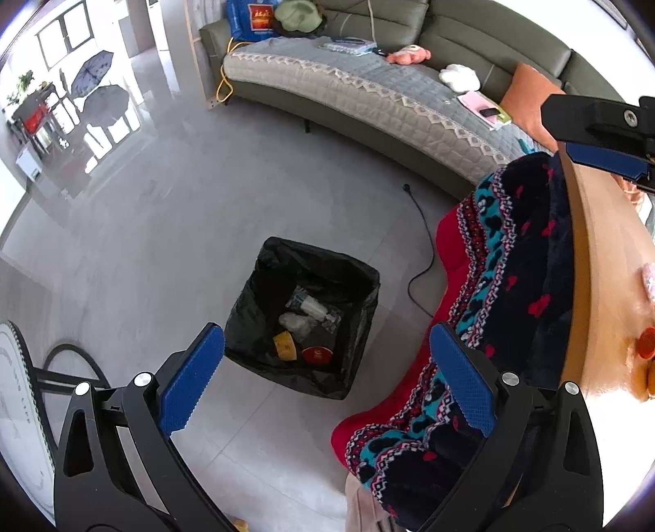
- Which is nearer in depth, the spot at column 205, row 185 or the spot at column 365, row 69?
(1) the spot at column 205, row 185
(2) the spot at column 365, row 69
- 2
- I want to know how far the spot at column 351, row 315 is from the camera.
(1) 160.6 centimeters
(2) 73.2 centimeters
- 2
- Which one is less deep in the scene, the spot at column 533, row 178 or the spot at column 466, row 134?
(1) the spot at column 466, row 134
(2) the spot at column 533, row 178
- 2
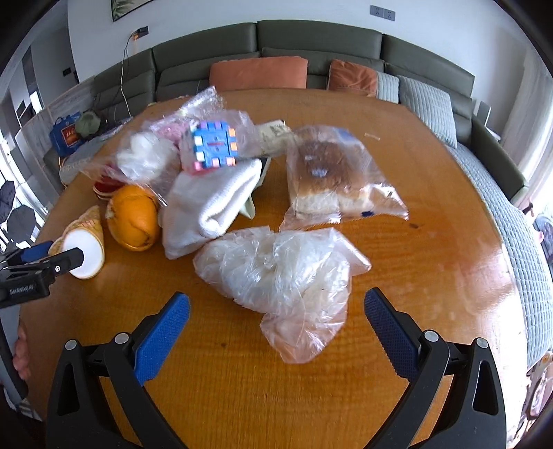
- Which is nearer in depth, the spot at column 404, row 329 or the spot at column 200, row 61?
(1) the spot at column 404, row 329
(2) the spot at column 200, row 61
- 1
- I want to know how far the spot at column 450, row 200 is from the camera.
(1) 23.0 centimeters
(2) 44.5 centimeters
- 1
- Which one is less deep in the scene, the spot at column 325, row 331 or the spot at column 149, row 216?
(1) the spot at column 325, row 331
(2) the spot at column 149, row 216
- 1
